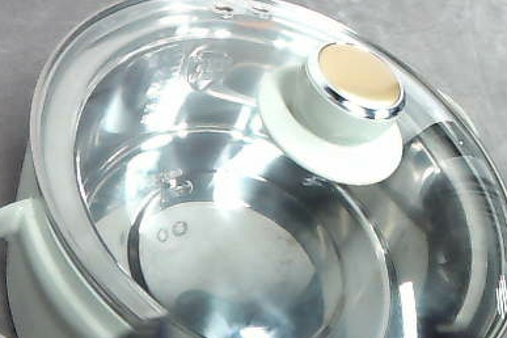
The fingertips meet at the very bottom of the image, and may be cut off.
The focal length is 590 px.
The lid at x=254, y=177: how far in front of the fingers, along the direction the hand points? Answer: Roughly 0.254 m.
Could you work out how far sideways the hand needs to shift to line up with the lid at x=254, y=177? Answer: 0.027 m left.
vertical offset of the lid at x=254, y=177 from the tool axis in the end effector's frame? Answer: 0.043 m down.
